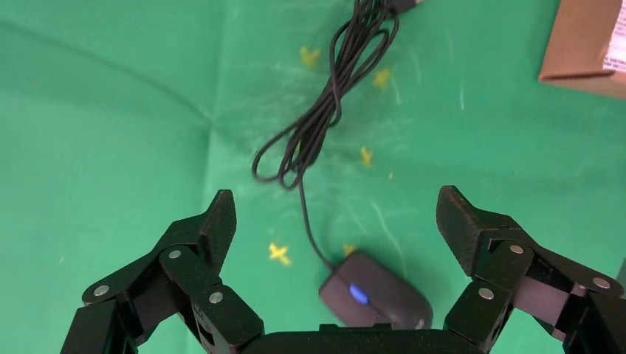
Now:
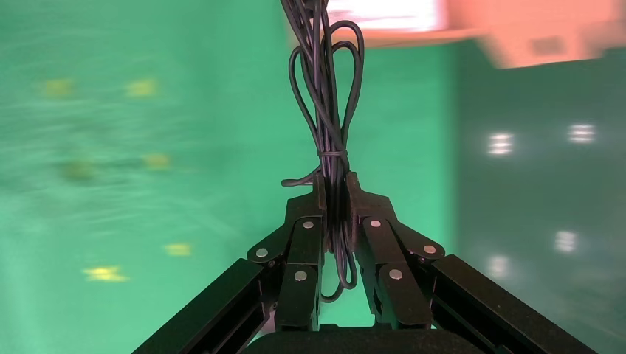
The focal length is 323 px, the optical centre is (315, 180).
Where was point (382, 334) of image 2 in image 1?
on the gripper
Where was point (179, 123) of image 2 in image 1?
[425, 129]
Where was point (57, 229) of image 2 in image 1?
[286, 202]
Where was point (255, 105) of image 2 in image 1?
[497, 130]
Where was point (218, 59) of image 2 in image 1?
[484, 72]
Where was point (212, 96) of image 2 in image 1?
[464, 109]
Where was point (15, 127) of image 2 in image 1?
[294, 93]
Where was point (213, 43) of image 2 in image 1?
[487, 54]
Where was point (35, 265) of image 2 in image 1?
[257, 230]
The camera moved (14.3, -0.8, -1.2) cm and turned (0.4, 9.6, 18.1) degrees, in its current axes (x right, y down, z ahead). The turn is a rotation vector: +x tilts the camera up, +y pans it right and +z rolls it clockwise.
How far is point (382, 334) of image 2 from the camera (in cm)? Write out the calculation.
In image 1: it moves with the camera, so can't triangulate
Estimated depth: about 6.6 cm
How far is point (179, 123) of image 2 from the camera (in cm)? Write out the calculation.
In image 1: (425, 129)
Lens distortion: small
Without the rotation = (425, 129) rotated by (-0.4, -9.6, -18.1) degrees = (348, 111)
Disparity in x = 348 - 179 = 169 px
Pixels from centre = 348 - 315 = 33 px
Depth = (focal length * move right - pixels from centre * move ahead) / disparity = (323 * 14.3 - 33 * (-1.2)) / 169 = (4618.9 - (-39.6)) / 169 = 4658.5 / 169 = 27.6 cm
